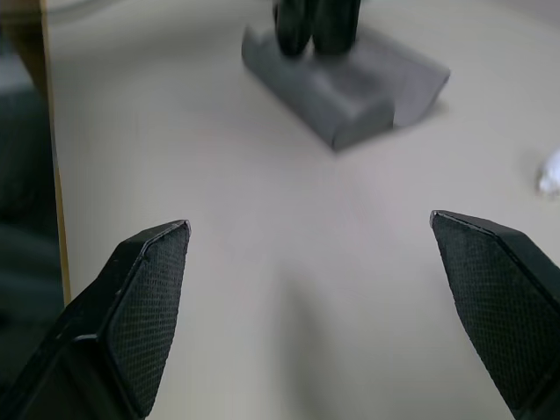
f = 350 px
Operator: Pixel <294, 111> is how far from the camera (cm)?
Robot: I'd estimate 29.1 cm.
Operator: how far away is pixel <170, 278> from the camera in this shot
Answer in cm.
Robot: Looks like 8.2 cm.
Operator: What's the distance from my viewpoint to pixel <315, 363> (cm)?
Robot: About 16.1 cm from the camera.
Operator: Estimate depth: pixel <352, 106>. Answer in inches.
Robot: Approximately 10.3 in.
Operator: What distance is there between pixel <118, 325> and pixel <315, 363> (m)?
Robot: 0.123 m
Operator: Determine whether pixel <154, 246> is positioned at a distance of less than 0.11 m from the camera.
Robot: yes
